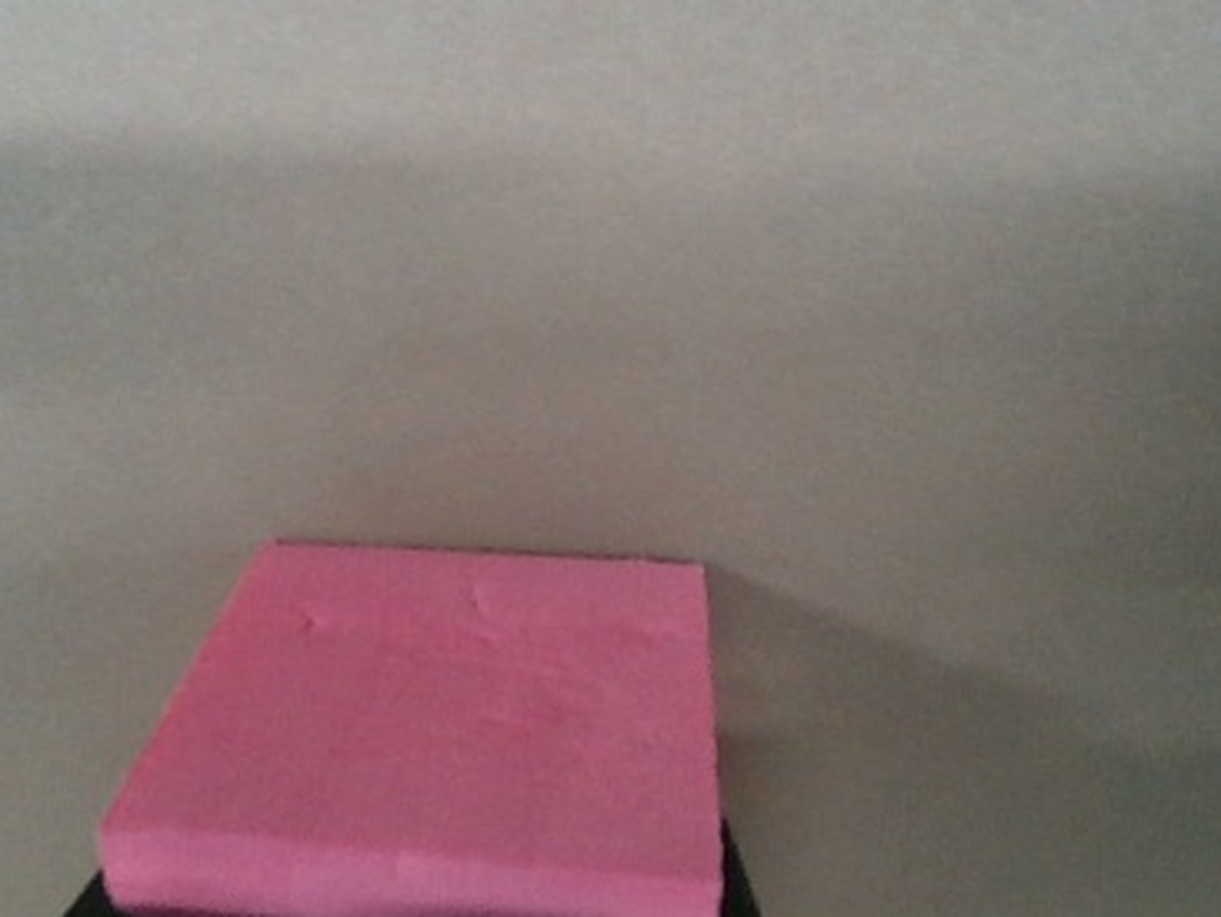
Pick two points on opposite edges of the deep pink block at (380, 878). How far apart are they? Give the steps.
True size ~ 5.8 cm
Edge pixels: (108, 878), (718, 878)
Size in the image = 718 - 108 = 610 px
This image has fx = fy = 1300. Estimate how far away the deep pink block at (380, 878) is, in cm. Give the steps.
Distance = focal length * true size / size in the image = 1300 * 5.8 / 610 = 12.4 cm
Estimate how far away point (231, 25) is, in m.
0.151
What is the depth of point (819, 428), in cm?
16.1
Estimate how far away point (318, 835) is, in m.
0.122
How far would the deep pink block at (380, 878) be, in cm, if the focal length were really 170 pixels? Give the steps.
Distance = focal length * true size / size in the image = 170 * 5.8 / 610 = 1.6 cm
